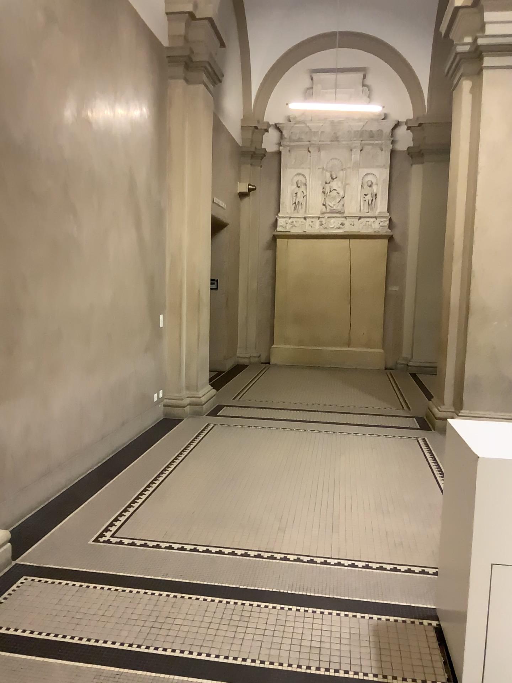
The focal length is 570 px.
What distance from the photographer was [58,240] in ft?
13.5

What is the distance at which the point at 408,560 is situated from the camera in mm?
3328

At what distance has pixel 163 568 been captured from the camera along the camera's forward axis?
320cm

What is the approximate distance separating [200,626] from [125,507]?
4.97 ft

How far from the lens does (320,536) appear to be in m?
3.63

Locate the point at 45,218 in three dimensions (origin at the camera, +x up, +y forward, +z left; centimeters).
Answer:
(80, 393, 145)

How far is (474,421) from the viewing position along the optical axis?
8.27 ft

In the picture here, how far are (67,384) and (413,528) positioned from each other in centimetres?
271

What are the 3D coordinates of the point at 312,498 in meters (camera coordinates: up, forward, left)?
(-1.23, 4.24, -0.43)

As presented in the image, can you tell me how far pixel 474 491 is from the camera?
2150 mm

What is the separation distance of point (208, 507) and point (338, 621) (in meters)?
1.54

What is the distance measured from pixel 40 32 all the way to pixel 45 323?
196cm

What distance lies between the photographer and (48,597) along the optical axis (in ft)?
9.43

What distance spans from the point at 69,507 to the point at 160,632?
1606mm

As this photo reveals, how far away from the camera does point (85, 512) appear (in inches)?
153

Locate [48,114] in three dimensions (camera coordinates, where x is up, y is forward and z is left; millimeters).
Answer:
(1521, 3943, 1436)

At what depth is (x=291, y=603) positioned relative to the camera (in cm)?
286

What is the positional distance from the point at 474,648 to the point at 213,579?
4.53ft
